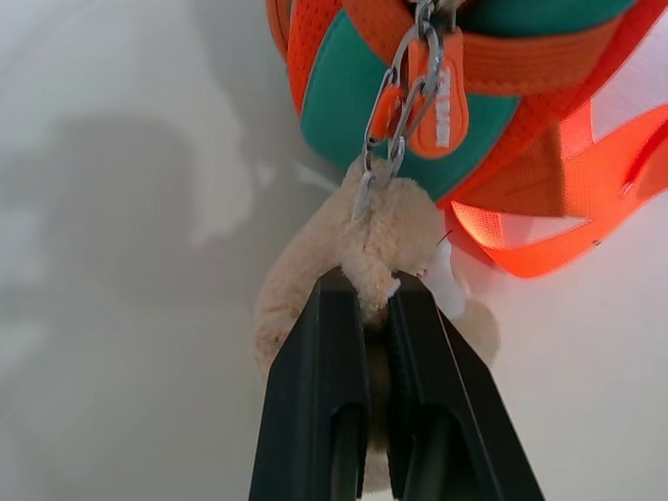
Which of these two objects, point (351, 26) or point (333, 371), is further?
point (351, 26)

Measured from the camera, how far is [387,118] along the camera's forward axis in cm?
8.5

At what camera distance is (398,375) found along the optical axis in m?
0.068

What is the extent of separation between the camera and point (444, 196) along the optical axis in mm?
123

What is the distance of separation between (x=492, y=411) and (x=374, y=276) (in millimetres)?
31

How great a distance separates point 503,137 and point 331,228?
0.049 m

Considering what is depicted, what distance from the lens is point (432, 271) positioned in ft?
0.323

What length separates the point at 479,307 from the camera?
12.1 cm

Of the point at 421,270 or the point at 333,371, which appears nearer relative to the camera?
the point at 333,371

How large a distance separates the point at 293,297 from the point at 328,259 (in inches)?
0.49

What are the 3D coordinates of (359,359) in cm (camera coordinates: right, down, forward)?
(0.4, 1.7, 6.4)

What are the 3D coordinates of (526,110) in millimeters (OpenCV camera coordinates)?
(46, -34, 97)

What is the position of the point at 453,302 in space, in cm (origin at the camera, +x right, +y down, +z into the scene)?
(3.0, 1.2, 10.3)

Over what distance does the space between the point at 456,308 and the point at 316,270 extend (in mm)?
37

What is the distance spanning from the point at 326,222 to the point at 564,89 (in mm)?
64

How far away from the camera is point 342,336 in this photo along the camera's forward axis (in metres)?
0.068

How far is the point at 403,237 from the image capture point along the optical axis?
91 mm

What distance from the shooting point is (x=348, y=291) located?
76mm

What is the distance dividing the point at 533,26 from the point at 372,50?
33 mm

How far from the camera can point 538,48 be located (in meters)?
0.084
